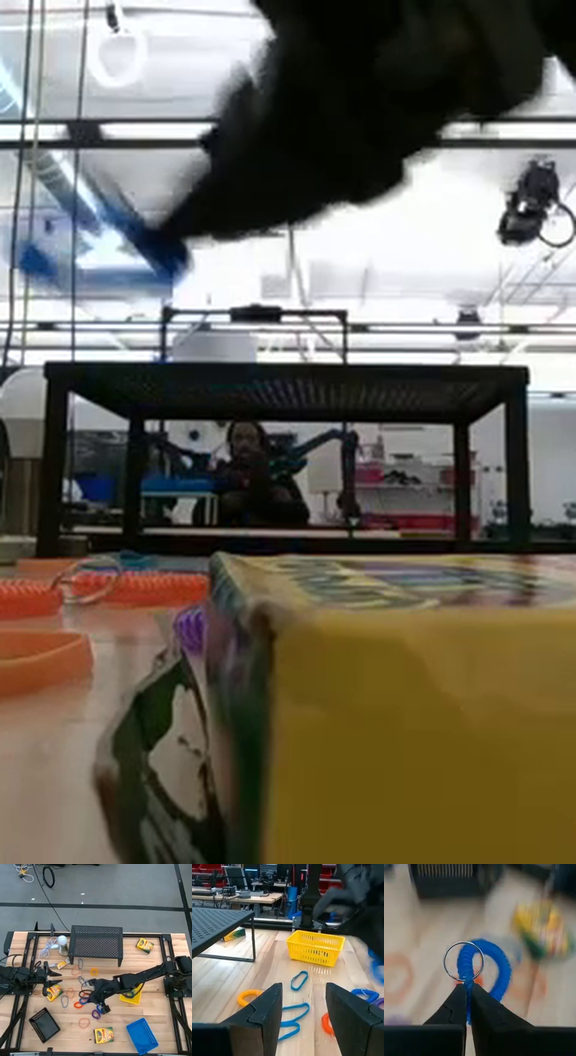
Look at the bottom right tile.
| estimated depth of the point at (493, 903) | 34.7cm |
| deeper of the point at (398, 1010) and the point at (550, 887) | the point at (550, 887) |
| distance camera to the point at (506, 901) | 35.9cm |
